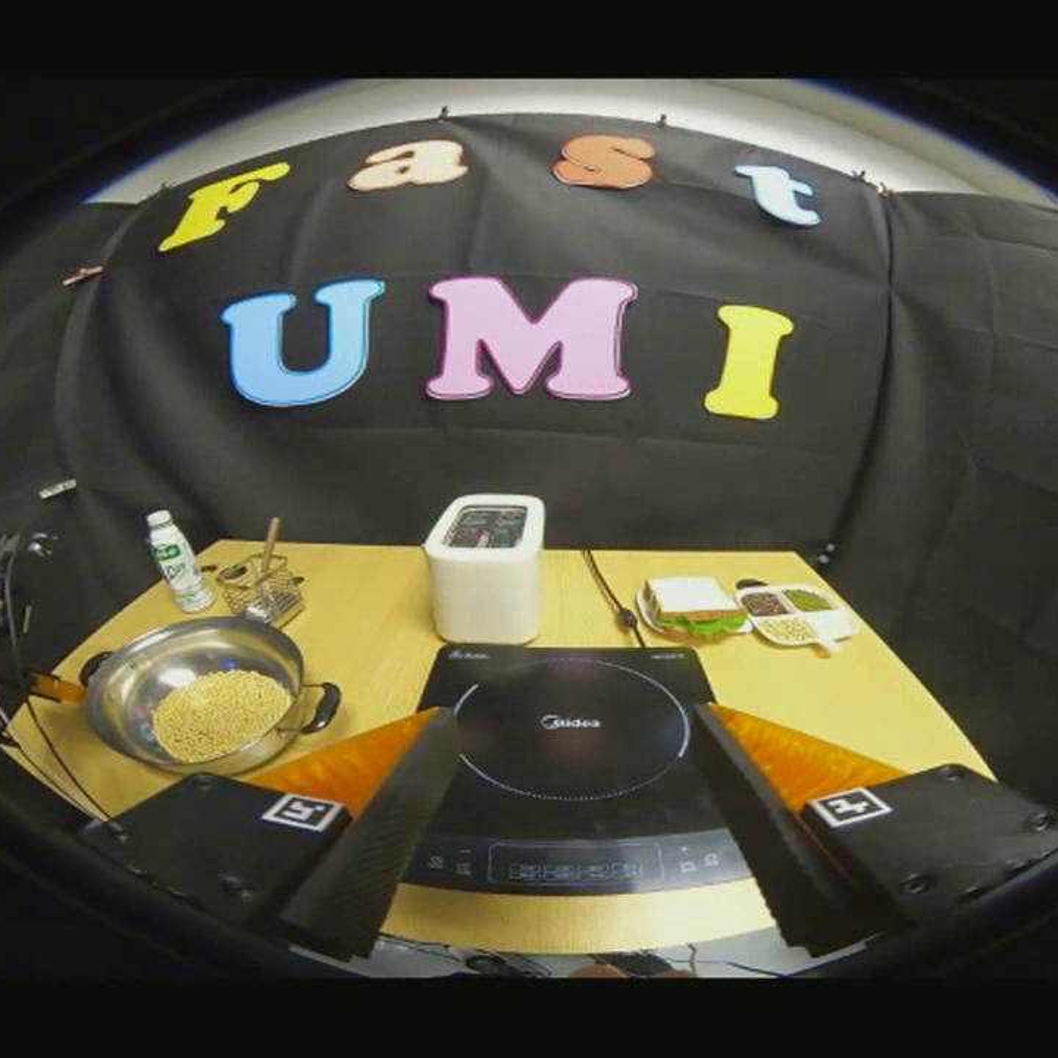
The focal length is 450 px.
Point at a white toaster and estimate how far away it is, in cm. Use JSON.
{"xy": [484, 567], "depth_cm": 44.0}
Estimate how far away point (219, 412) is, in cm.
63.6
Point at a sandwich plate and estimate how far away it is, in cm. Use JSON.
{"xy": [689, 606], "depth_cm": 51.3}
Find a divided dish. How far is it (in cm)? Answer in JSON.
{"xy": [798, 614], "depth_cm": 55.4}
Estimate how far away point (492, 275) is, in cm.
56.5
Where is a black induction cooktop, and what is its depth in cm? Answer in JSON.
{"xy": [570, 733], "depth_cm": 33.6}
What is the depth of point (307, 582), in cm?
65.6
